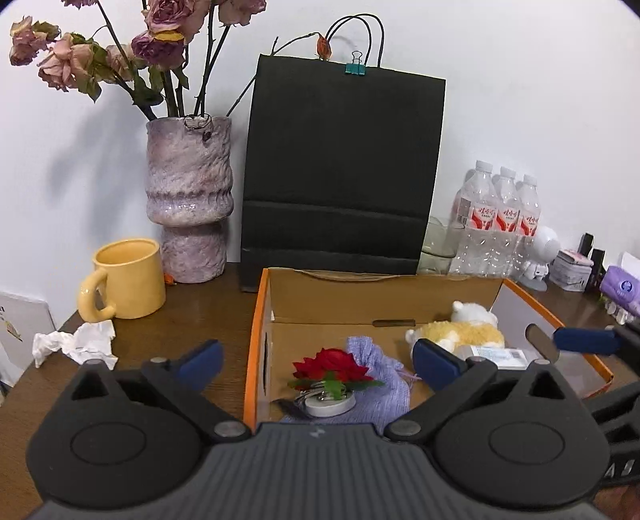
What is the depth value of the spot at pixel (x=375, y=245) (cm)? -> I'd estimate 41.2 cm.
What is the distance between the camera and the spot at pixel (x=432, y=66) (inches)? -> Roughly 16.0 in.
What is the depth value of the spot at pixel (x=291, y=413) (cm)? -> It's 22.1 cm away.
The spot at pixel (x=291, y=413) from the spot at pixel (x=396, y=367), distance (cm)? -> The distance is about 10.9 cm.
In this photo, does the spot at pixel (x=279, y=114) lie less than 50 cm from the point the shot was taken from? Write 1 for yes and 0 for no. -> 1
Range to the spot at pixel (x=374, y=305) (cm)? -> Its depth is about 35.9 cm.
